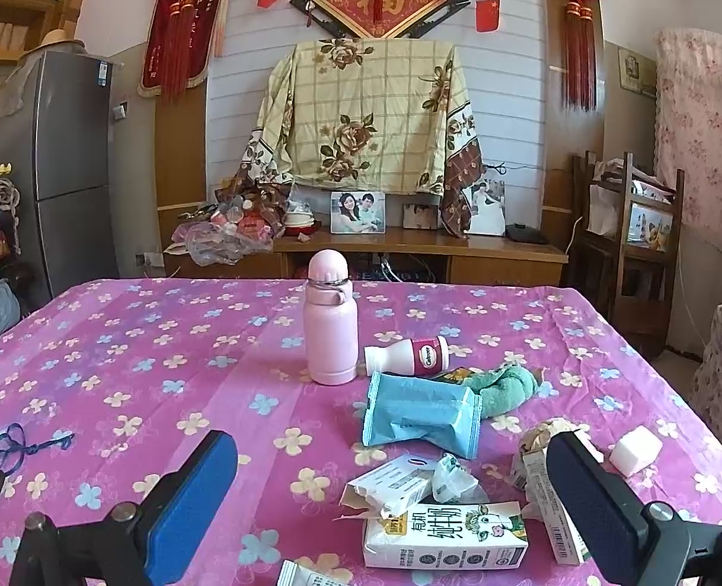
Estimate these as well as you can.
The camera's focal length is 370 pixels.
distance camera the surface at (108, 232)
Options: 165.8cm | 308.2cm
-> 165.8cm
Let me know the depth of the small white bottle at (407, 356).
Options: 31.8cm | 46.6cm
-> 46.6cm
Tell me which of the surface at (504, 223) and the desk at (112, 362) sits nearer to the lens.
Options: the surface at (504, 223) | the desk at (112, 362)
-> the desk at (112, 362)
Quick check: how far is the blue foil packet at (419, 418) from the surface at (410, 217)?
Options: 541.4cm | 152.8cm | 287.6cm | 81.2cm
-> 152.8cm
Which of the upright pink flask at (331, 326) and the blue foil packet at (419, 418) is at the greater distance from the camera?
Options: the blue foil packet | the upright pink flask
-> the upright pink flask
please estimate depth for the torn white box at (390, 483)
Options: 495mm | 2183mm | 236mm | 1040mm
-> 236mm
